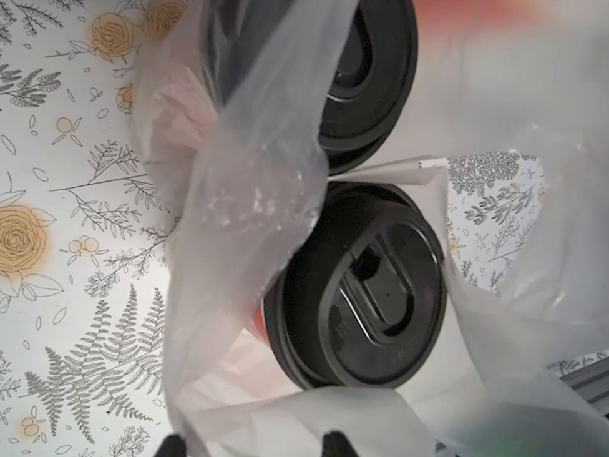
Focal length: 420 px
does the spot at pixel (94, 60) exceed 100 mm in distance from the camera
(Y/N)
Y
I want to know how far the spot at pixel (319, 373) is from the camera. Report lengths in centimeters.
The camera is separated from the spot at pixel (319, 373) by 16.2 cm.
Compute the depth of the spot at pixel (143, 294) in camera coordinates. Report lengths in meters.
Seen from the camera, the spot at pixel (143, 294) lies at a depth of 0.301 m.
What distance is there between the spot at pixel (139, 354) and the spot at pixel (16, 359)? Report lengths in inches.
As the crow flies, the spot at pixel (139, 354) to the spot at pixel (16, 359) is 3.2 in.
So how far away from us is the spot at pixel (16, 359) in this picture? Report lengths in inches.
The spot at pixel (16, 359) sits 10.3 in from the camera.
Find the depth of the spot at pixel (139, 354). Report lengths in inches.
In camera coordinates, the spot at pixel (139, 354) has a depth of 12.0 in.
